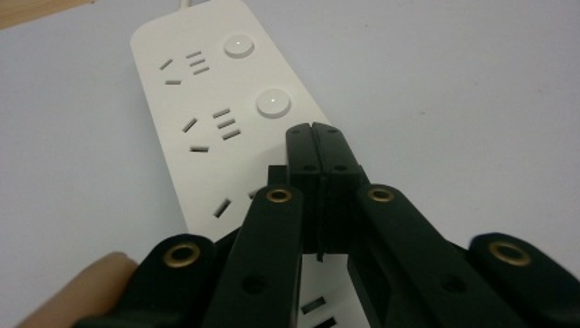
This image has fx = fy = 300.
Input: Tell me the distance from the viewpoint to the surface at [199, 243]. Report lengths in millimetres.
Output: approximately 65 mm
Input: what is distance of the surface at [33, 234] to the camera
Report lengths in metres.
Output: approximately 0.141 m
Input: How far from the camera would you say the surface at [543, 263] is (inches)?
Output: approximately 2.3 in
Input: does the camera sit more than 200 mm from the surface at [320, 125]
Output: nope
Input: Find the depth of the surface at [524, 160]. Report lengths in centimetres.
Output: approximately 14.5 cm
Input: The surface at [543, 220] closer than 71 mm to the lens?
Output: nope
